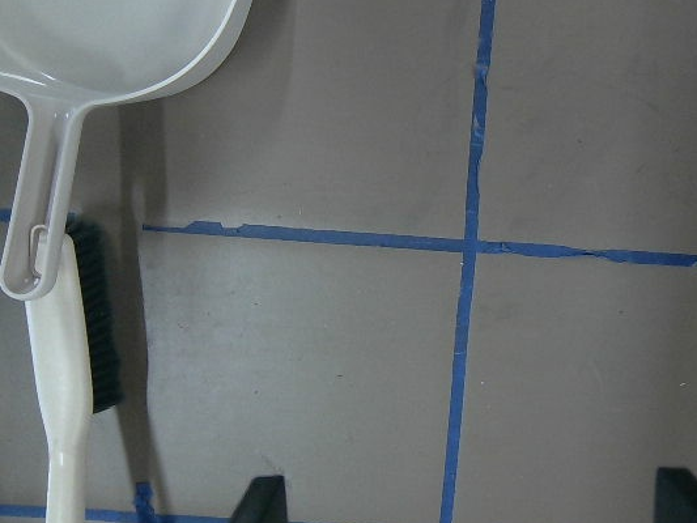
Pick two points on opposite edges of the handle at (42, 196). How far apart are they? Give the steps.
Actual size: about 12.8 cm
Edges: (27, 299), (57, 100)
Size in the image = sqrt((57 - 27)^2 + (299 - 100)^2) = 201 px
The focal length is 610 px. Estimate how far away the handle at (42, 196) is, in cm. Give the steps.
Distance from the camera = focal length * actual size / size in the image = 610 * 12.8 / 201 = 38.8 cm
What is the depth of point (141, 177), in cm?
45.5
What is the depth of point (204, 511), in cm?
49.2
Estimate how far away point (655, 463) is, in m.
0.491
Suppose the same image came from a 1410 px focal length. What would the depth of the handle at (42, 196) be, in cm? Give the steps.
Distance from the camera = focal length * actual size / size in the image = 1410 * 12.8 / 201 = 89.8 cm
